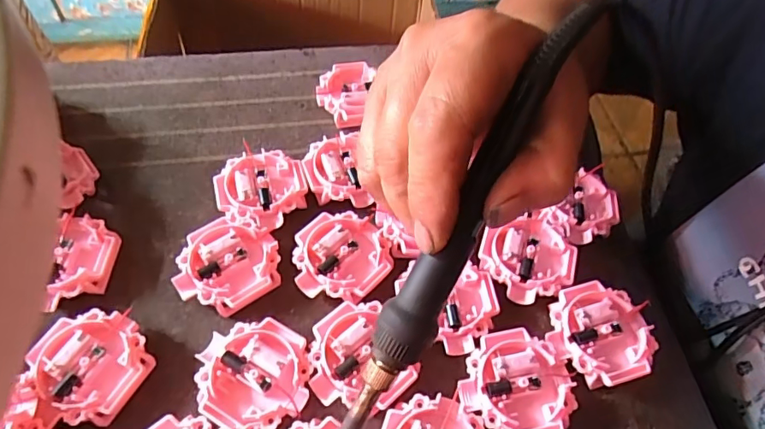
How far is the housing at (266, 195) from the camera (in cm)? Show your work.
Edge pixels: (213, 189), (308, 189)
Real span ≈ 5.7 cm
Apparent span = 308 - 213 = 95 px
Focal length ≈ 510 px
Distance = focal length · real span / apparent span = 510 · 5.7 / 95 = 30.6 cm
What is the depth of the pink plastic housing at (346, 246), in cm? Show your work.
Edge pixels: (291, 259), (393, 260)
Real span ≈ 5.7 cm
Apparent span = √((393 - 291)² + (260 - 259)²) = 102 px
Distance = focal length · real span / apparent span = 510 · 5.7 / 102 = 28.5 cm
